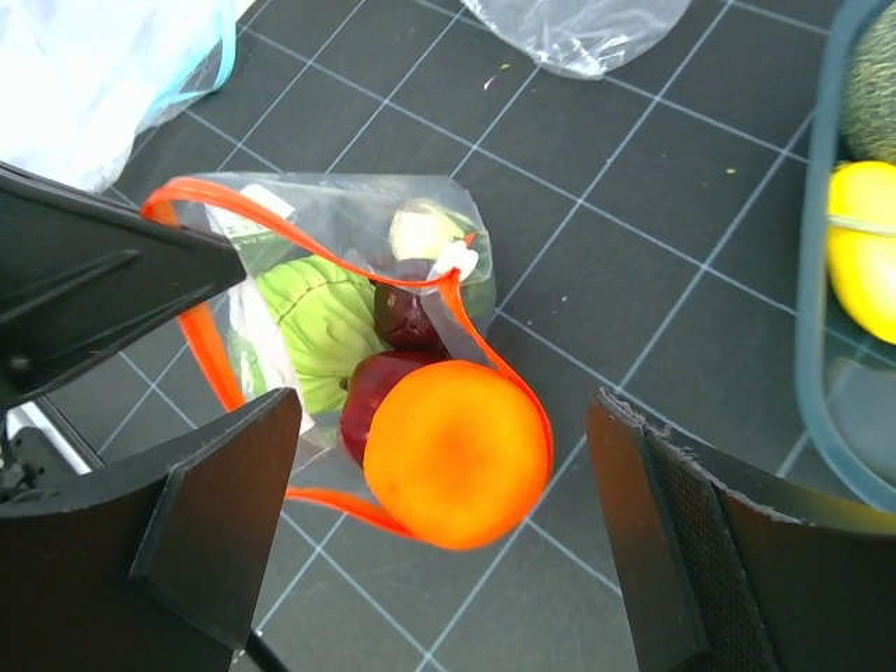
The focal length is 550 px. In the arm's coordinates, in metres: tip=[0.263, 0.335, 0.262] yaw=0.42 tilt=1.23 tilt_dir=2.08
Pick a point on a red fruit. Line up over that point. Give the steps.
Red fruit: pixel (378, 374)
Where the gripper would land: (483, 438)
Gap right in the picture ~ -0.061 m
Gap up in the picture ~ 0.042 m
Picture right, in the arm's axes = (cos(yaw), sin(yaw)) = (cos(0.42), sin(0.42)) = (0.913, 0.408)
Picture up, in the arm's axes = (-sin(yaw), cos(yaw)) = (-0.408, 0.913)
Move = gap right * picture right + gap up * picture up = -0.061 * (0.913, 0.408) + 0.042 * (-0.408, 0.913) = (-0.073, 0.013) m
Target = tip + move = (0.263, 0.335) + (-0.073, 0.013) = (0.190, 0.348) m
Length of the move = sqrt((-0.073)**2 + 0.013**2) = 0.074 m
Lined up to begin with (within 0.02 m)? 0.074 >= 0.02, so no
